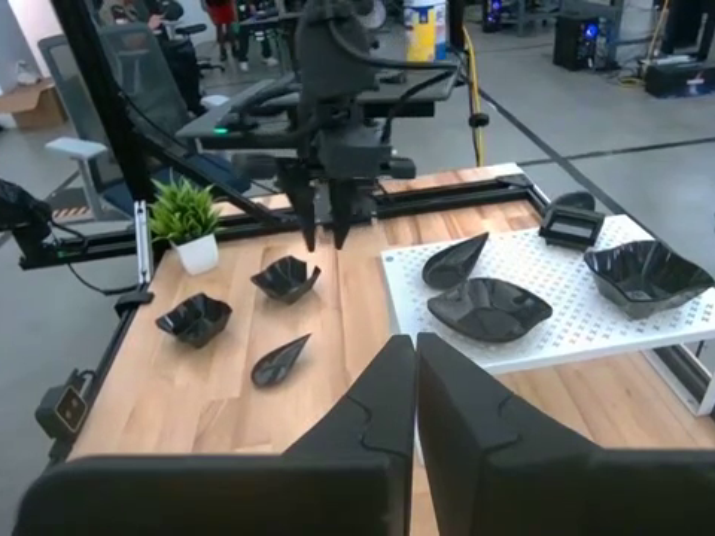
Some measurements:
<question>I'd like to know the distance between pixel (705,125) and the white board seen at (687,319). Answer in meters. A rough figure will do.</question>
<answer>3.63 meters.</answer>
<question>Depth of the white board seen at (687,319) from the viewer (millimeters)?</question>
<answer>442 millimeters.</answer>
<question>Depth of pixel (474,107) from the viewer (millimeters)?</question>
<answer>1472 millimeters.</answer>
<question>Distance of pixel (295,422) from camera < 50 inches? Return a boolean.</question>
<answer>True</answer>
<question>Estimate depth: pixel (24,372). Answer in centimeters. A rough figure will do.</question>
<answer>192 centimeters.</answer>
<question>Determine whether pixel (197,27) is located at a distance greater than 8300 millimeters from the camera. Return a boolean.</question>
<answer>False</answer>
